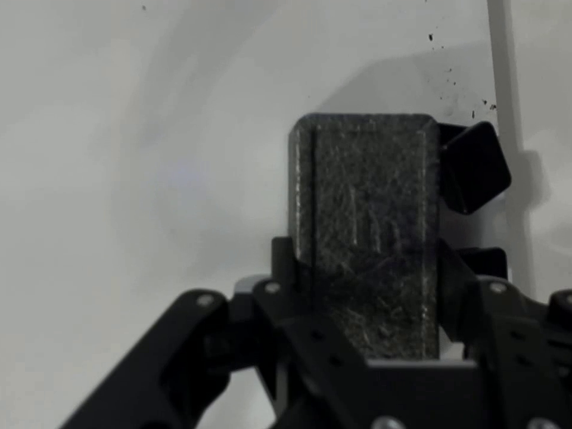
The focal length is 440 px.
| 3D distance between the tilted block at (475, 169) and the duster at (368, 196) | 7 cm. |
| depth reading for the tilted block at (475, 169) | 19 cm. |
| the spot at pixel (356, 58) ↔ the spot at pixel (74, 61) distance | 11 cm. |
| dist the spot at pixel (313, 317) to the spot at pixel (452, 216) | 13 cm. |
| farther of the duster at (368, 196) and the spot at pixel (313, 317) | The duster at (368, 196). |
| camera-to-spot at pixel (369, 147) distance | 15 cm. |
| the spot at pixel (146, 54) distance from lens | 15 cm. |
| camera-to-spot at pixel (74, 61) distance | 14 cm. |
